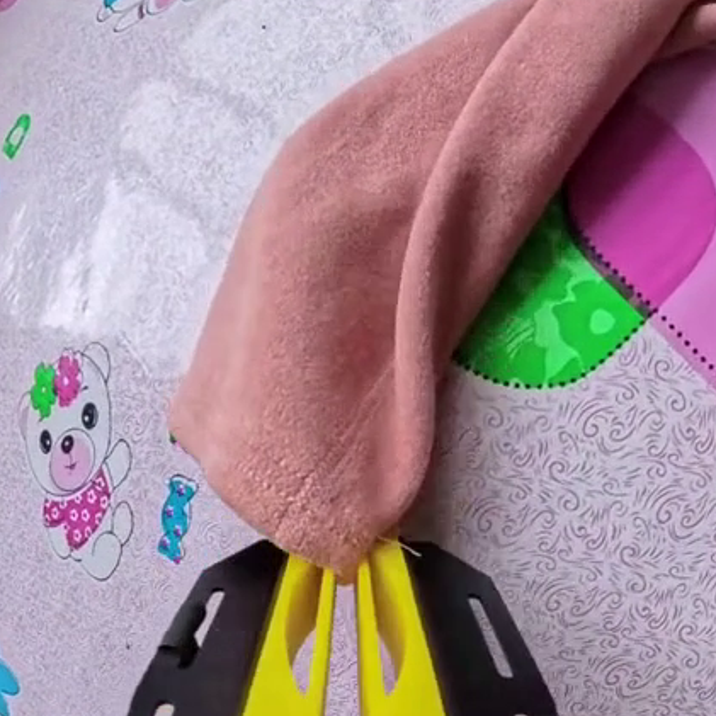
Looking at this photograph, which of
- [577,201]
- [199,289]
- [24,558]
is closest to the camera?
[577,201]

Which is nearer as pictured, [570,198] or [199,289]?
[570,198]

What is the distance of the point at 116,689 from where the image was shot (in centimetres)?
24.1

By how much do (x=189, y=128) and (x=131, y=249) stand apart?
0.077 m

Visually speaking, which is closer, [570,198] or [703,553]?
[703,553]

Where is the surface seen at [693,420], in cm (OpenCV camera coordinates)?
(12.2, 1.3, 15.2)

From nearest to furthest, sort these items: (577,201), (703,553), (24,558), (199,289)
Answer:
(703,553)
(577,201)
(199,289)
(24,558)

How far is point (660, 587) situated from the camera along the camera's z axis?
0.477ft

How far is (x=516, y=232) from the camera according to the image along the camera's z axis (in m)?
0.170

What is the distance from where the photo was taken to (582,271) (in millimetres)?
175

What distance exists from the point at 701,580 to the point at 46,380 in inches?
14.92

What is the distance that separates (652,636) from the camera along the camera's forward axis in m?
0.142

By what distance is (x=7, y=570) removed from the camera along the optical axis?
30.3 centimetres

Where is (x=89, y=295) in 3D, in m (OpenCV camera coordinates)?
(-0.164, -0.049, 0.278)

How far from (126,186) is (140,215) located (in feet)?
0.094

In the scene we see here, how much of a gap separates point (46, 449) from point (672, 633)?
0.371 m

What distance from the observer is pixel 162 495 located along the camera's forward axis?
0.237 m

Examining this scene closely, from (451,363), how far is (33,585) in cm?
34.5

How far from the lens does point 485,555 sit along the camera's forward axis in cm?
17.3

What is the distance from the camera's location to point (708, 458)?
0.485 ft

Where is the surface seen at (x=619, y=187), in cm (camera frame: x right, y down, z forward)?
(9.9, -7.3, 17.4)

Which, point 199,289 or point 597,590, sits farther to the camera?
point 199,289

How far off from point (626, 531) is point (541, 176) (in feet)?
0.426
